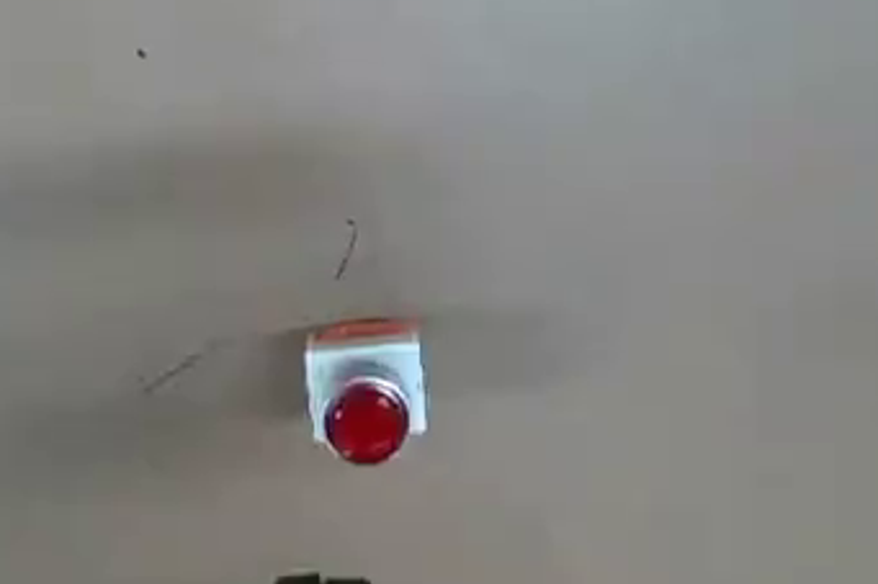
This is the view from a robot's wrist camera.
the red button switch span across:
24mm
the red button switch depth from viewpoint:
287mm
